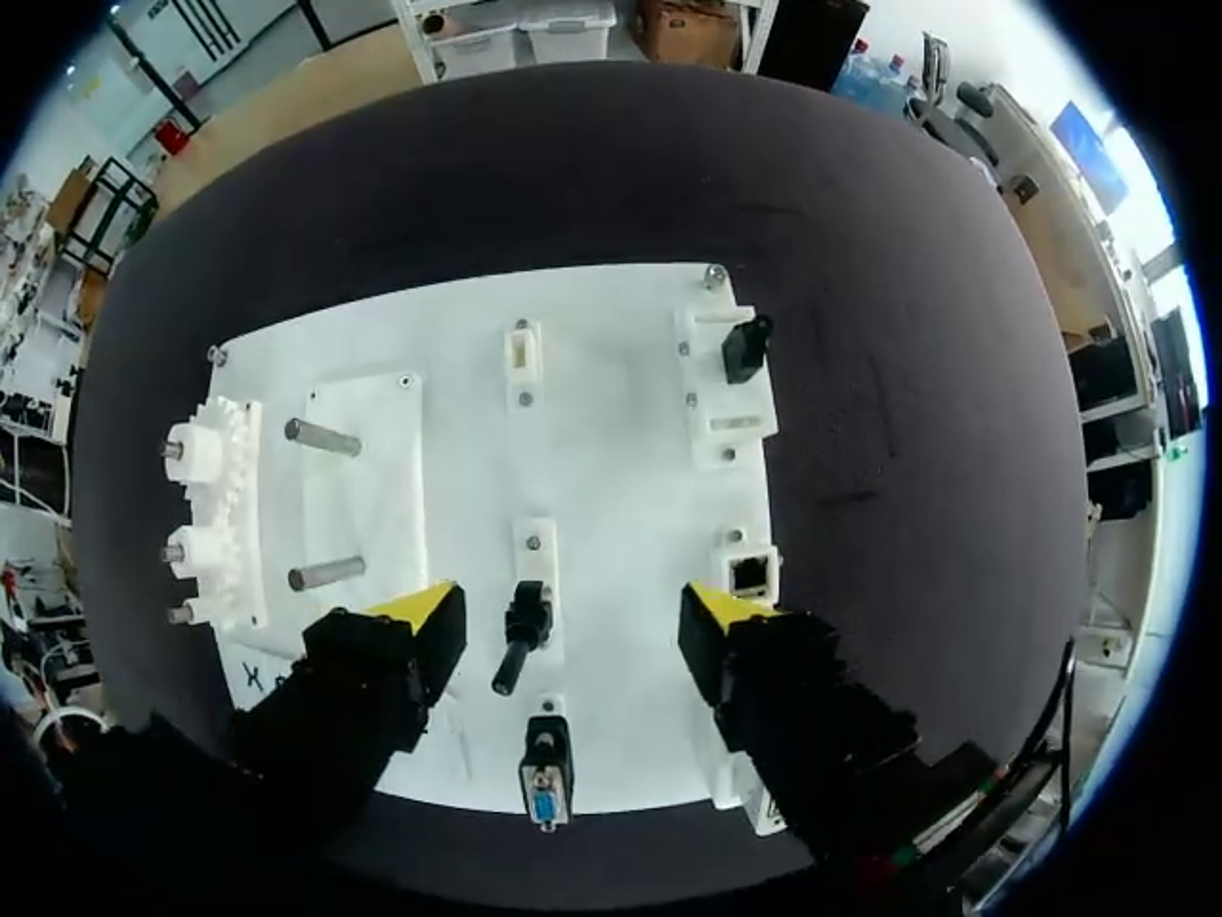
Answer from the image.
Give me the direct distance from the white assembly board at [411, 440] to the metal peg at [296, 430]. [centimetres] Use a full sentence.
Measured point to point, the white assembly board at [411, 440] and the metal peg at [296, 430] are 5.0 cm apart.
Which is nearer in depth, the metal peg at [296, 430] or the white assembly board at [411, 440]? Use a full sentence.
Between the white assembly board at [411, 440] and the metal peg at [296, 430], the nearer to the camera turns out to be the metal peg.
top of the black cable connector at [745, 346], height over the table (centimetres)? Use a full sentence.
The top of the black cable connector at [745, 346] is 6.1 cm above the table.
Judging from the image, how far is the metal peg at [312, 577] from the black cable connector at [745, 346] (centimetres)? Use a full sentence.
The black cable connector at [745, 346] lies at a distance from the metal peg at [312, 577] of about 15.8 cm.
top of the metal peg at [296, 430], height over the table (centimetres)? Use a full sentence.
The top of the metal peg at [296, 430] is 5.6 cm above the table.
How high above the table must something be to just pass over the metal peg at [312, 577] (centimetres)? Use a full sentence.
The top of the metal peg at [312, 577] is 5.7 cm above the table.
